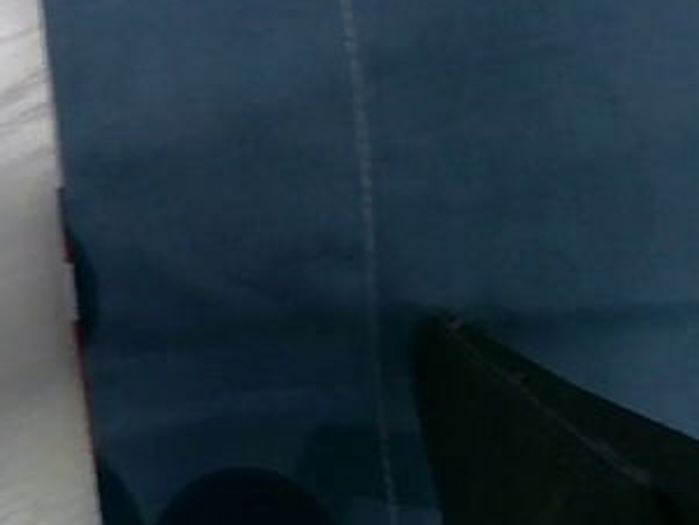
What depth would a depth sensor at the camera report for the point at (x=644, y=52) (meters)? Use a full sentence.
Seen from the camera, the point at (x=644, y=52) lies at a depth of 0.146 m.

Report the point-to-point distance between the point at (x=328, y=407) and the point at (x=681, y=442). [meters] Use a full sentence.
The vector from the point at (x=328, y=407) to the point at (x=681, y=442) has a length of 0.063 m.

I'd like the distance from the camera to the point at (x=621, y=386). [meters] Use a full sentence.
The camera sees the point at (x=621, y=386) at a depth of 0.156 m.

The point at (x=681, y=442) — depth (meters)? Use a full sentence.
The camera is separated from the point at (x=681, y=442) by 0.098 m.

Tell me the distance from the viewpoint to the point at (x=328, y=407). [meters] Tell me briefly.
The point at (x=328, y=407) is at a depth of 0.149 m.

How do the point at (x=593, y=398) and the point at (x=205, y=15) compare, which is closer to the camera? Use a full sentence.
Of the point at (x=593, y=398) and the point at (x=205, y=15), nearest the camera position is the point at (x=593, y=398).

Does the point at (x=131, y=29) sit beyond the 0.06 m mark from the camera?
Yes.

